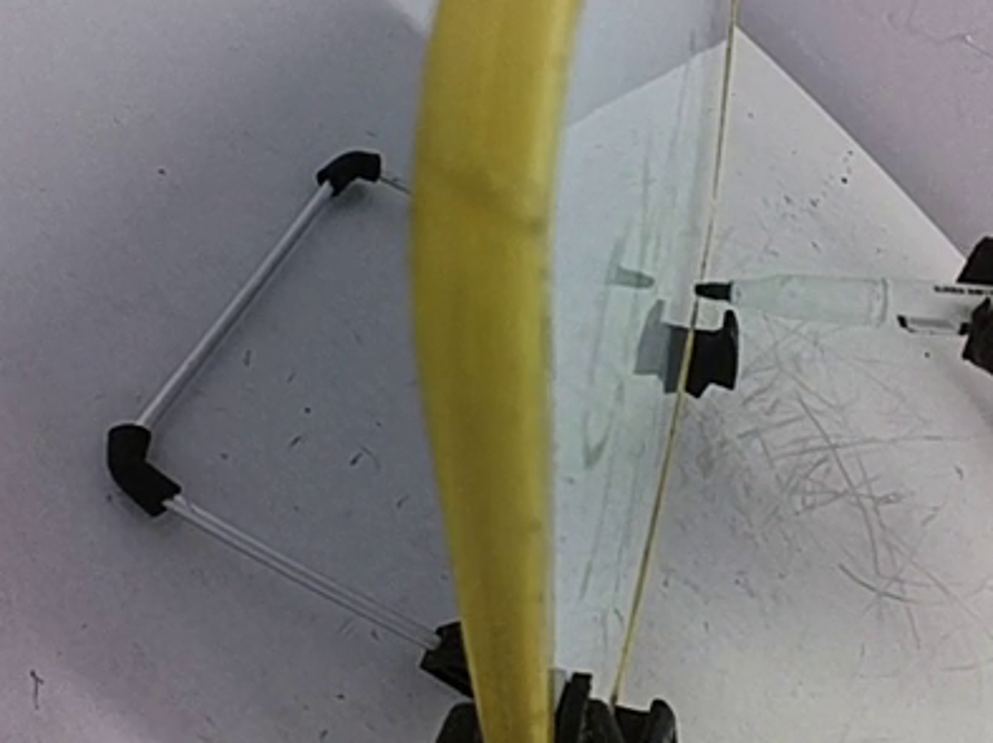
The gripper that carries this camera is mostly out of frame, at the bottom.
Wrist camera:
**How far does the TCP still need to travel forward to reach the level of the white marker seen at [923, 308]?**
Roughly 0.072 m.

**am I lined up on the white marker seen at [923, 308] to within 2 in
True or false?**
False

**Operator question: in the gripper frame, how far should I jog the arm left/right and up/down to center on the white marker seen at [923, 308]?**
0.072 m right, 0.020 m up.

